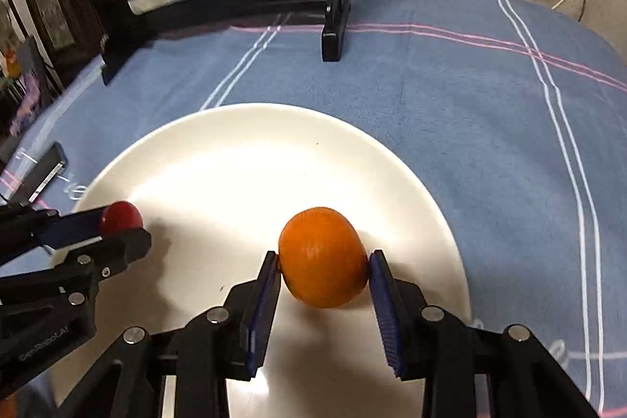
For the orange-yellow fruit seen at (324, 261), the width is 1.3 in.
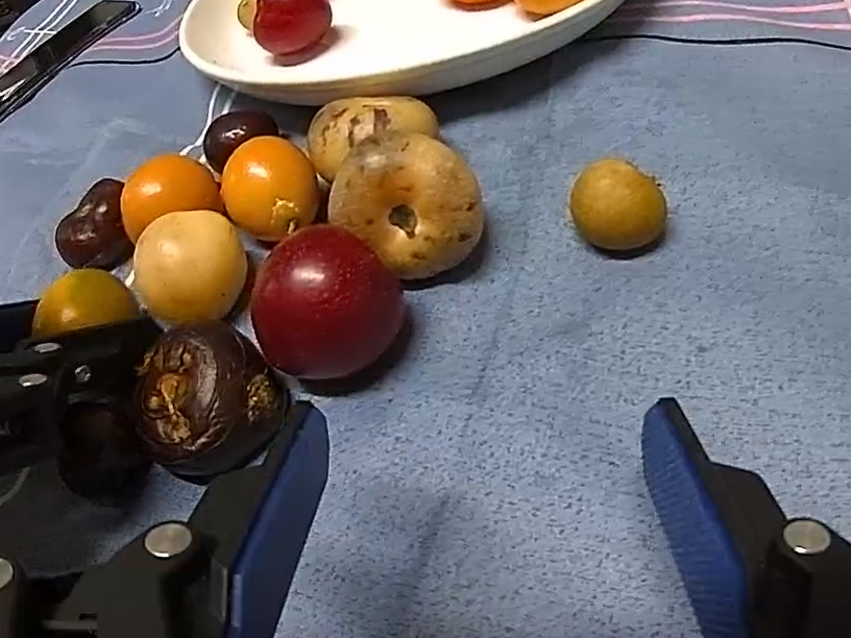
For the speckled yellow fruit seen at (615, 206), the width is 1.1 in.
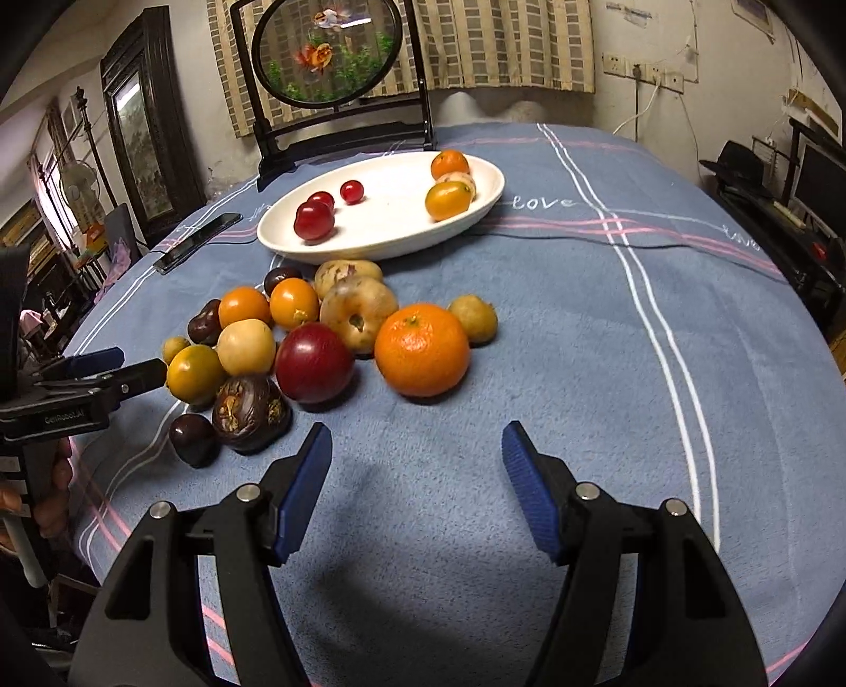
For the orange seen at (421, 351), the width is 1.7 in.
